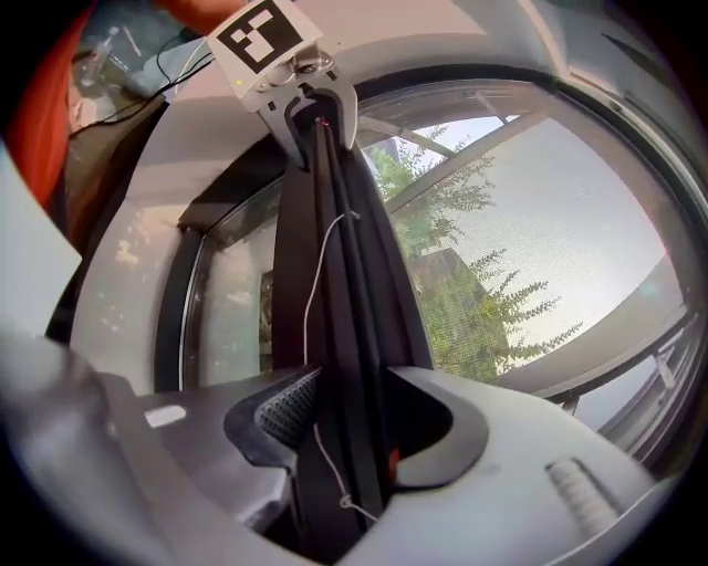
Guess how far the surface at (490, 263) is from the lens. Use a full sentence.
The camera is separated from the surface at (490, 263) by 13.7 in.
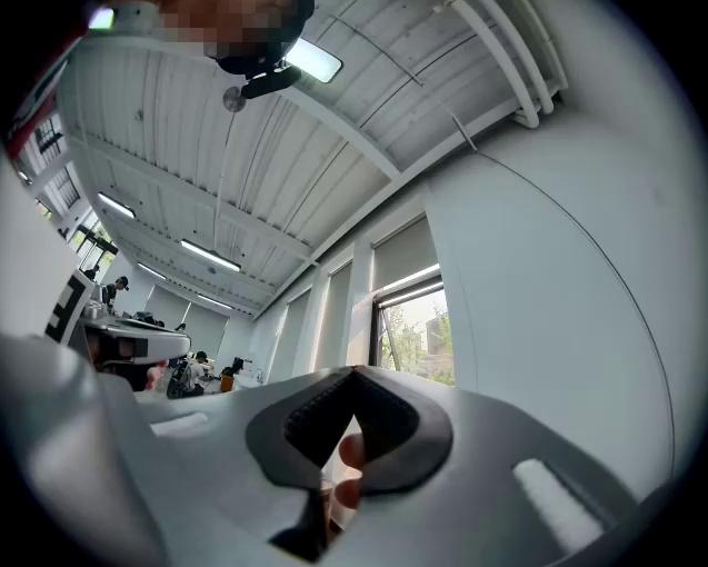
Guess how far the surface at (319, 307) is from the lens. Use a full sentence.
The camera is separated from the surface at (319, 307) by 87.4 in.
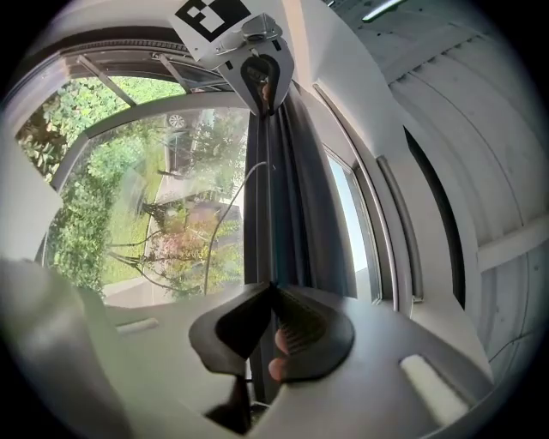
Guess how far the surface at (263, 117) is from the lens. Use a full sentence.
The camera is separated from the surface at (263, 117) by 6.5 in.
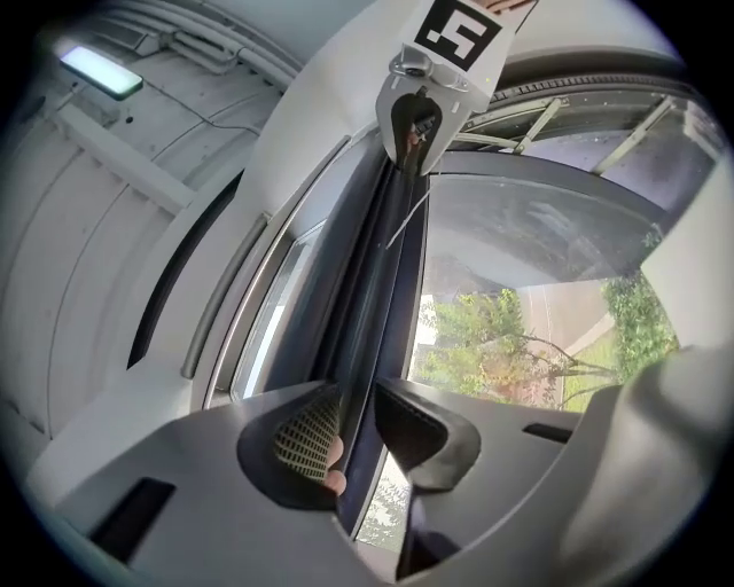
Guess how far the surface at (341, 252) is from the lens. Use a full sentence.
The camera is separated from the surface at (341, 252) by 5.3 in.
